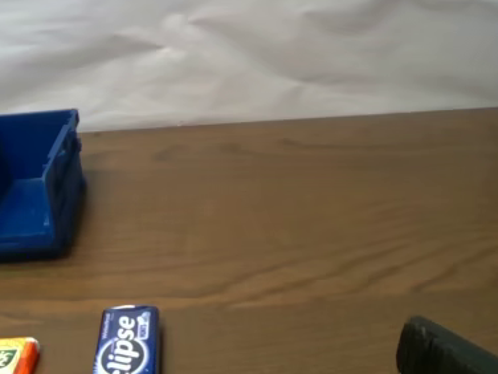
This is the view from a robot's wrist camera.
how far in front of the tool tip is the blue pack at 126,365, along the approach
Approx. 101 millimeters.

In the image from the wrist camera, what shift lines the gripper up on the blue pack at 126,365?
Approximately 44 millimeters left and 144 millimeters down.

